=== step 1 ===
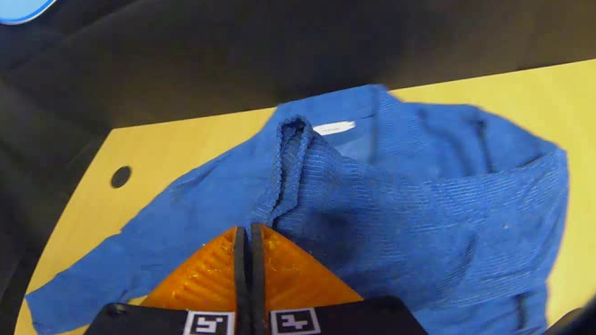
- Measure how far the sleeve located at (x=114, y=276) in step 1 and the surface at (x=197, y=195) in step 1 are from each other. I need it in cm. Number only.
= 18.8
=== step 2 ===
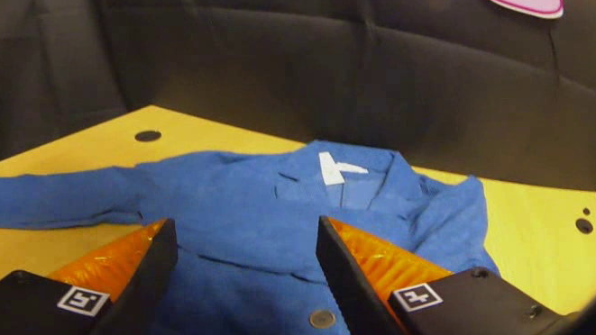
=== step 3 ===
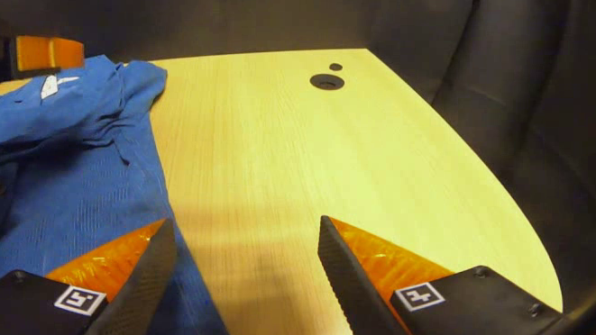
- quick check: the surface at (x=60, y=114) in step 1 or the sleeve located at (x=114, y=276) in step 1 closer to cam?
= sleeve located at (x=114, y=276) in step 1
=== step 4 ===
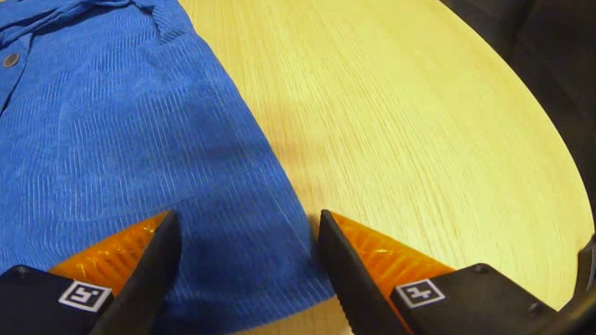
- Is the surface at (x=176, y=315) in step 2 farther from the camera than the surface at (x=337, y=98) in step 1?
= Nope
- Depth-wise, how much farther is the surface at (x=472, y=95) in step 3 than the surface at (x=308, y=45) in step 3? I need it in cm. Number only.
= 10.6
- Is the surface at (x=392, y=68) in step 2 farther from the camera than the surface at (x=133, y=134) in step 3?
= Yep
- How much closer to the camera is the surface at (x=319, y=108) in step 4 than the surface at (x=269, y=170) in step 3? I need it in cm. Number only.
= 8.8
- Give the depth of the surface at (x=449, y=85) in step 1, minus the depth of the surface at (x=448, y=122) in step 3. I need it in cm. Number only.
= -35.5
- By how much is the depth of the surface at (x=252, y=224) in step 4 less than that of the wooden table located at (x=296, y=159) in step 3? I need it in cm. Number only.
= 15.3
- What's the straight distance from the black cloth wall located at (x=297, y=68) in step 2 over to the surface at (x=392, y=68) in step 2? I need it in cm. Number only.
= 16.2
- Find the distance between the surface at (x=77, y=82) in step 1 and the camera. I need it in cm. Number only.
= 38.7
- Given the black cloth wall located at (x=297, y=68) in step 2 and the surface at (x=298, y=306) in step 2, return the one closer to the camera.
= surface at (x=298, y=306) in step 2
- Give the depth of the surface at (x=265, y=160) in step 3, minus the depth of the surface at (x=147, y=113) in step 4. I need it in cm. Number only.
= 12.7
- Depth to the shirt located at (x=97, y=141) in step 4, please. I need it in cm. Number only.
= 15.6
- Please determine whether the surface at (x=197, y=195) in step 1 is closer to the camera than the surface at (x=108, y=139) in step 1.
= Yep
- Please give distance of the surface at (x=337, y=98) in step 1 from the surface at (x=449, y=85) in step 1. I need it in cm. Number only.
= 17.0
